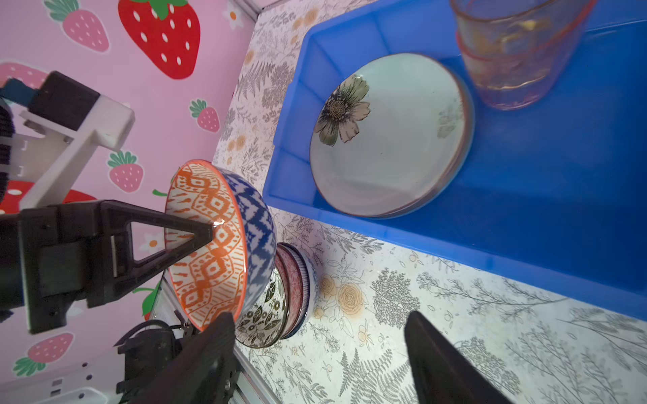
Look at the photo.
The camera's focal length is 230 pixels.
Estimate how far from the lens the black-floral bowl at column 262, row 315 is. -> 30.8 centimetres.
Depth check: is the pale green flower plate at column 384, row 140 in front of the blue plastic bin at column 524, row 182 from the camera's point of view? Return a boolean. -> False
quick q: the orange-patterned bowl at column 224, row 259 farther from cam than the red-patterned bowl at column 292, row 276? Return a boolean. -> False
depth check: the spot at column 195, row 324 vs the spot at column 322, row 349, which is farther -> The spot at column 322, row 349.
Looking at this photo, what's the depth of the spot at column 414, row 44? -> 28.2 centimetres.
